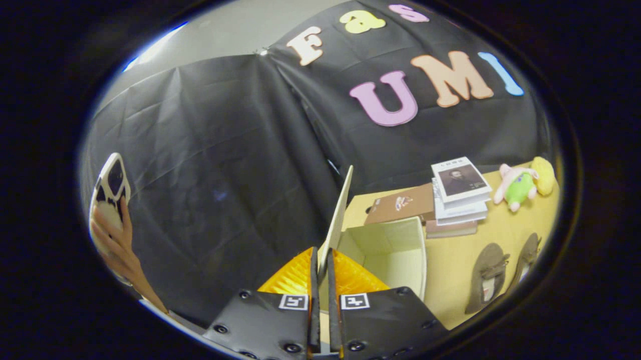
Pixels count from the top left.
Check which of the spot at (389, 196) and the spot at (352, 114) is farther from the camera.
Looks like the spot at (352, 114).
From where this photo was taken, how far away is the spot at (395, 163)? (Unit: inches)
35.6in, roughly.
depth from camera for the spot at (437, 237)
(Unit: inches)
About 16.0in from the camera.
If I'm looking through this camera, how far away is the spot at (421, 270)? (Unit: inches)
It's roughly 12.6in from the lens.
Out of the spot at (340, 129) and the spot at (330, 256), which one is the farther away?
The spot at (340, 129), I'd say.
